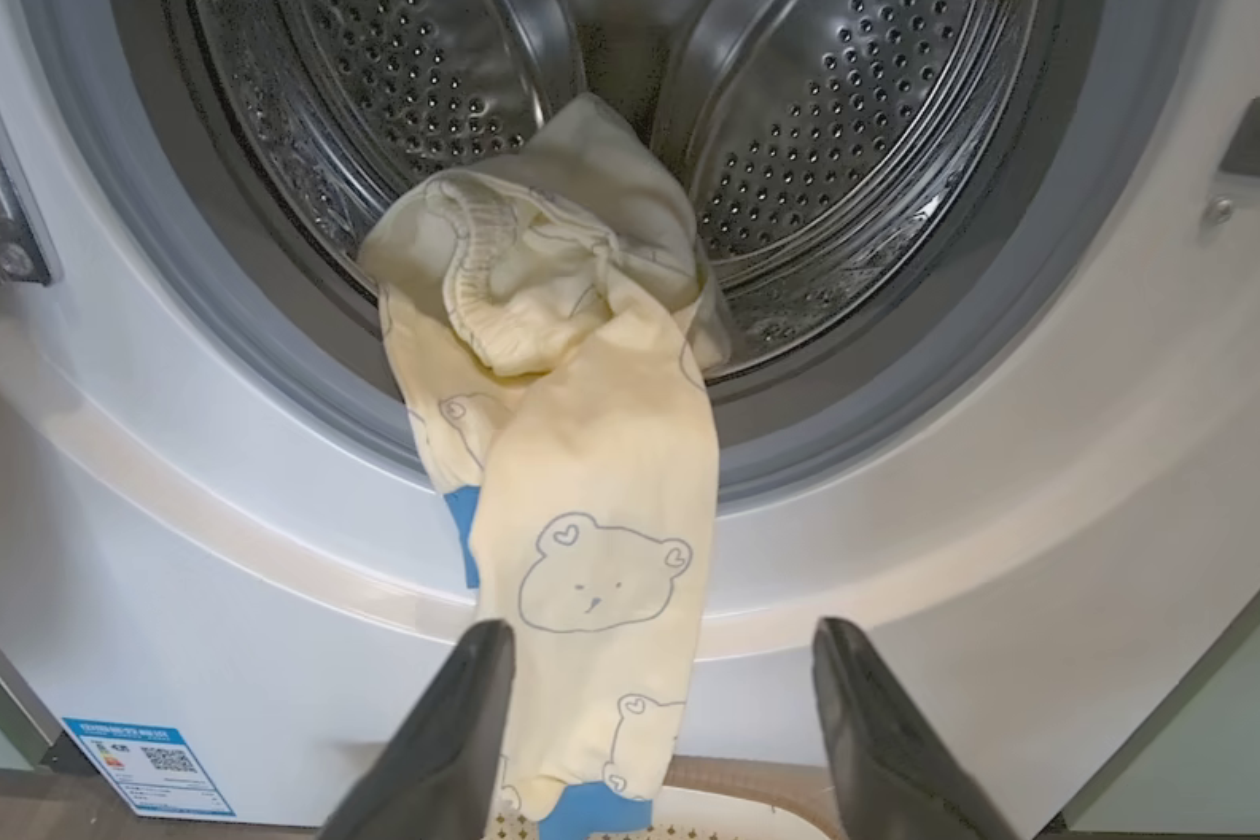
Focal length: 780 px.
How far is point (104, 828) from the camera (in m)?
0.552
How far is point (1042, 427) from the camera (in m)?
0.295
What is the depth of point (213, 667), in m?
0.390
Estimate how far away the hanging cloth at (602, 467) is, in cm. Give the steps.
Physical size ≈ 10.9 cm
Edge pixels: (450, 508), (716, 437)
Apparent size = √((716 − 450)² + (508 − 437)²) = 275 px
Depth = focal length × physical size ÷ apparent size = 780 × 10.9 ÷ 275 = 30.9 cm
